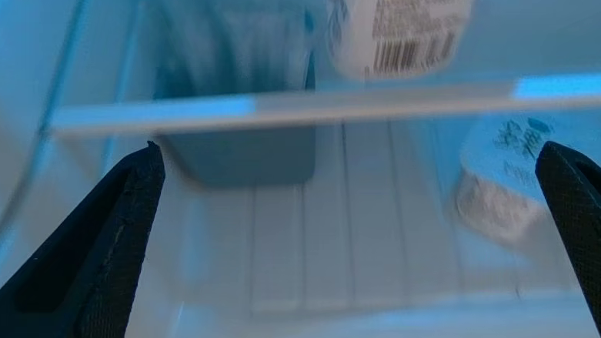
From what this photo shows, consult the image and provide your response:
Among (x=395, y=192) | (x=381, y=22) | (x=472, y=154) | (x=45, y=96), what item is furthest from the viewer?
(x=395, y=192)

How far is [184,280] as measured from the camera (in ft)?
0.97

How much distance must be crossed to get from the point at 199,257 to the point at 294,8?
15.4 centimetres

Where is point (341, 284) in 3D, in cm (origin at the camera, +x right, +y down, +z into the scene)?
(2.4, 6.7, 28.6)

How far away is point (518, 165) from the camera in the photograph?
24.6 cm

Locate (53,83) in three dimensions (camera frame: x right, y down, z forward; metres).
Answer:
(-0.089, -0.031, 0.184)

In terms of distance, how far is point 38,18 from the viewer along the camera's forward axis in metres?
0.18

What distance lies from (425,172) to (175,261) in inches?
6.38

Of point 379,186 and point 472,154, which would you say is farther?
point 379,186

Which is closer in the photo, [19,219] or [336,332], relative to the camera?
[19,219]

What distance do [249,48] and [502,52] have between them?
173mm

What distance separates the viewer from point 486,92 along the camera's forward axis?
162 millimetres

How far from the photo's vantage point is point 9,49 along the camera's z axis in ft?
0.53

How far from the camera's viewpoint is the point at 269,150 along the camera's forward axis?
0.933 ft

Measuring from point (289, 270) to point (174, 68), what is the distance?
0.13 m

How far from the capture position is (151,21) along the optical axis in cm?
25.9

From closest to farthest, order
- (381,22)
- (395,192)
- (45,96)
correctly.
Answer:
(381,22)
(45,96)
(395,192)

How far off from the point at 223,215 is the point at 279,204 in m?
0.04

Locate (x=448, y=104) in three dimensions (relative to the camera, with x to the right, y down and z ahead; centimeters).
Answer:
(4.7, -2.1, 15.9)

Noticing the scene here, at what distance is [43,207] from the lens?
0.18 meters

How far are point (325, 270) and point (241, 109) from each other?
14.8 cm

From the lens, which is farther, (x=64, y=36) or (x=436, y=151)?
(x=436, y=151)

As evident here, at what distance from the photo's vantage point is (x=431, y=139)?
1.065 ft
